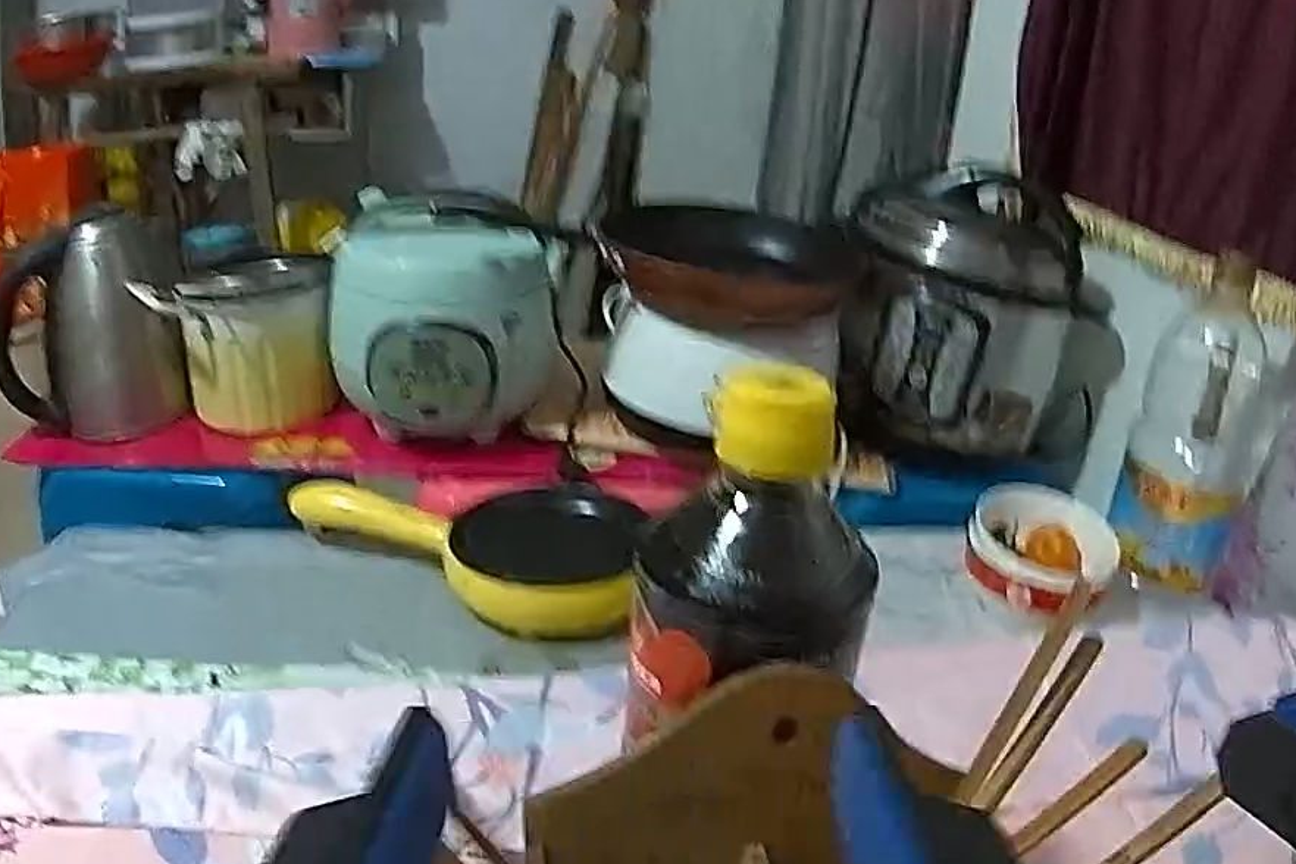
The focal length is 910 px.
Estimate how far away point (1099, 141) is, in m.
0.833
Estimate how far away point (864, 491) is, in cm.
83.7
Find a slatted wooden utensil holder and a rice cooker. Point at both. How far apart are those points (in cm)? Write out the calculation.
Slatted wooden utensil holder: pixel (638, 850), depth ≈ 26.0 cm
Rice cooker: pixel (441, 293), depth ≈ 73.7 cm
Offset in the image plane ≈ 32.9 cm
Depth offset = 73.7 - 26.0 = 47.7 cm
Straight-line distance = √(offset in the image plane² + depth offset²) = √(32.9² + 47.7²) = 57.9 cm
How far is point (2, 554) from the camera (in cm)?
131.3
